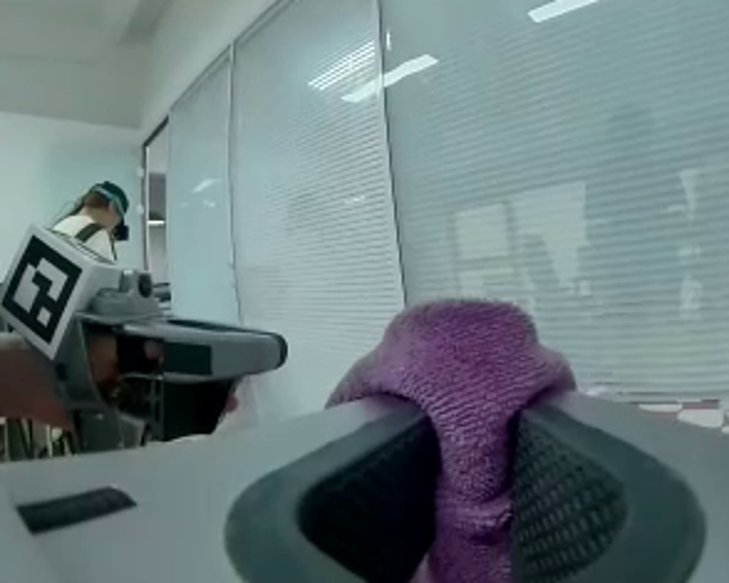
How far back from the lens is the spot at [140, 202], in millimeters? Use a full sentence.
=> The camera sees the spot at [140, 202] at a depth of 3278 mm.
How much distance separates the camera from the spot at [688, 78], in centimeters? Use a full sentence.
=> Looking through the camera, the spot at [688, 78] is about 48.1 cm away.
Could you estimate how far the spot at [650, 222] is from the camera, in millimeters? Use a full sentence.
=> The camera sees the spot at [650, 222] at a depth of 613 mm.
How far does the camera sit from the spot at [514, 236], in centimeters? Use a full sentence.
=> From the viewpoint of this photo, the spot at [514, 236] is 85.4 cm away.
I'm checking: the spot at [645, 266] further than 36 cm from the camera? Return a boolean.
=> true
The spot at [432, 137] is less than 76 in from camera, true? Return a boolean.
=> true
